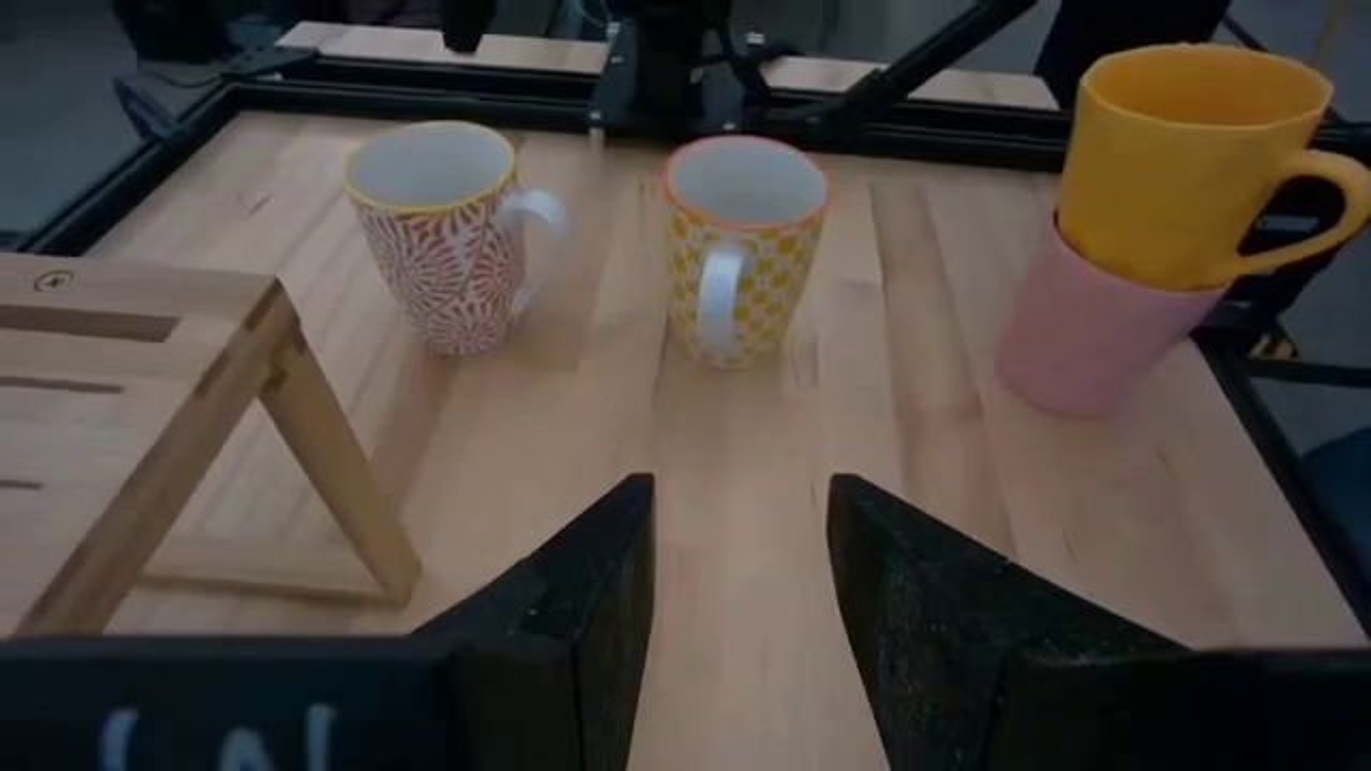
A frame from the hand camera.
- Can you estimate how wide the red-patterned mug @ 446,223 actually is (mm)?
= 82
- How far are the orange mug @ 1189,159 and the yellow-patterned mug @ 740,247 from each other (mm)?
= 187
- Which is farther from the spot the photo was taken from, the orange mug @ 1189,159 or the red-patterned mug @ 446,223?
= red-patterned mug
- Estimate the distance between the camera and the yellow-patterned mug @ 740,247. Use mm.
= 328
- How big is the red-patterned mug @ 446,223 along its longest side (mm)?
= 117
